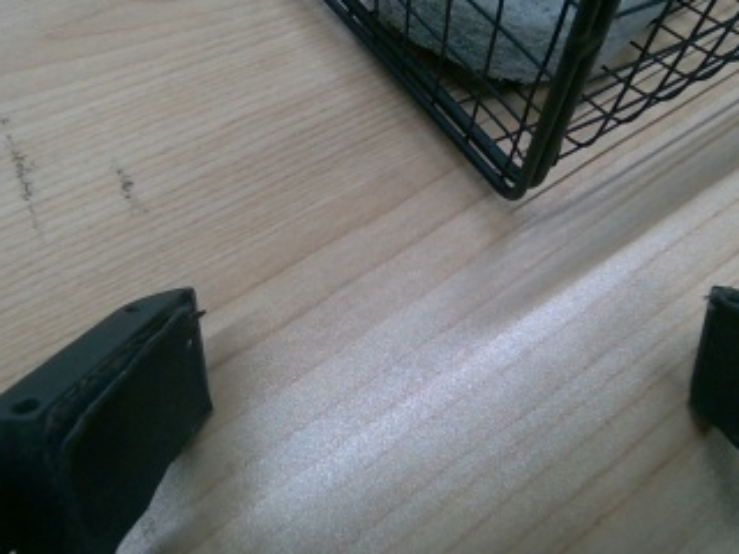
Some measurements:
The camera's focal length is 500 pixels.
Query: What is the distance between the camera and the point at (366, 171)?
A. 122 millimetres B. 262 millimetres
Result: A
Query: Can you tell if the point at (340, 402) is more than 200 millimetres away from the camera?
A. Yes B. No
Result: B
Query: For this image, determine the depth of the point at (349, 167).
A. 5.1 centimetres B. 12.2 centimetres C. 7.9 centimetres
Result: B
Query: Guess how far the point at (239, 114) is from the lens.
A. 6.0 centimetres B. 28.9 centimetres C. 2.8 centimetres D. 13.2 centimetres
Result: D
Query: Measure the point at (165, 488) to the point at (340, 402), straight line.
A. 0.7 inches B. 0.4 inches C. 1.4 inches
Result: C
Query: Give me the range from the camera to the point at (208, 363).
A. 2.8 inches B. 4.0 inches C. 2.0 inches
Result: B
